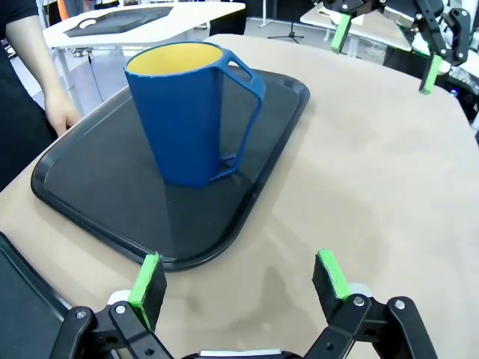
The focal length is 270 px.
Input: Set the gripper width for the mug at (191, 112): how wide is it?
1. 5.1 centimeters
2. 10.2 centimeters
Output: 2. 10.2 centimeters
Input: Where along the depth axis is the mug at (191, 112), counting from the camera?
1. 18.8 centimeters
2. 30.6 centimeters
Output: 1. 18.8 centimeters
